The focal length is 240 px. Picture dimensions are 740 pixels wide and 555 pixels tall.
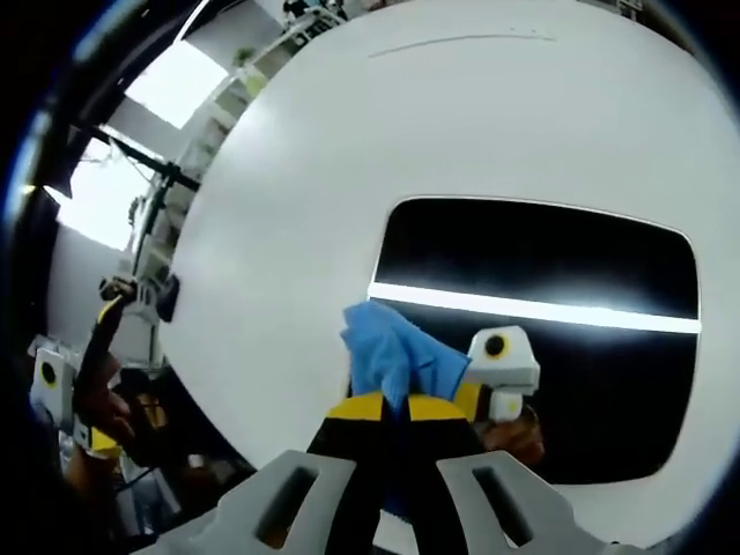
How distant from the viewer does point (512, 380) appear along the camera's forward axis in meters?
0.098

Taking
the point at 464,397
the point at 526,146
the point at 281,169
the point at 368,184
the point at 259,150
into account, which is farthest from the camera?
the point at 259,150

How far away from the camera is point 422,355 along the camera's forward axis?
0.109 m

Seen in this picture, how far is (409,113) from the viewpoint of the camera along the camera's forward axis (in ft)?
0.627

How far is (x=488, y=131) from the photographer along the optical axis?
15.1 centimetres

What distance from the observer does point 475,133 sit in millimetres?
156

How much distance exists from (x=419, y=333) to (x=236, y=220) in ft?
0.958

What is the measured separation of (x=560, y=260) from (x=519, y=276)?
0.087 feet

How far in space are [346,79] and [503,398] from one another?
1.390 feet

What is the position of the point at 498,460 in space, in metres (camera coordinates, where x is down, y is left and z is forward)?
(0.052, -0.033, 0.052)

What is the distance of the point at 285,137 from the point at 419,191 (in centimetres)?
25.6

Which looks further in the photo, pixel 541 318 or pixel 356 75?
pixel 356 75

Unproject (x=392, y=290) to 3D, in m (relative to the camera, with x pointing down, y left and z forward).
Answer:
(0.005, -0.005, 0.149)

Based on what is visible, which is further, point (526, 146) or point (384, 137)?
point (384, 137)

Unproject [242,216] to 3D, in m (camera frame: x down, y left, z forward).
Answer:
(-0.087, 0.187, 0.272)

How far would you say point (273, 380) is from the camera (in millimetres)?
179

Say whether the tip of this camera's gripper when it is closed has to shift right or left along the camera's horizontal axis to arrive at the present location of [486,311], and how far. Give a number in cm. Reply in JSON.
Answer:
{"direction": "right", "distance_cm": 4.2}

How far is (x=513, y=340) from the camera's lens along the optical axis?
109mm

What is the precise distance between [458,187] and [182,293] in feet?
1.513

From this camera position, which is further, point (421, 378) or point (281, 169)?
point (281, 169)

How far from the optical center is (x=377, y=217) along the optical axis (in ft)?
0.568

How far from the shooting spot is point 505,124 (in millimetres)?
146

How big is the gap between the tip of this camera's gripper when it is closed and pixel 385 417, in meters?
0.041

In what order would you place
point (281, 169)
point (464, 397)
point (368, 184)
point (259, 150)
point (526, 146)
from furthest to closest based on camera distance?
point (259, 150) > point (281, 169) > point (368, 184) > point (526, 146) > point (464, 397)

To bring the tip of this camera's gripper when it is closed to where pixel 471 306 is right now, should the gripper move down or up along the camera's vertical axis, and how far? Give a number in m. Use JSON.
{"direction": "up", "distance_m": 0.043}

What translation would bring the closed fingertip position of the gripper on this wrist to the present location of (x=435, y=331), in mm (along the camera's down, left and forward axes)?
(-29, -16, 3)

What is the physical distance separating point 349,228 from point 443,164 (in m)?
0.085
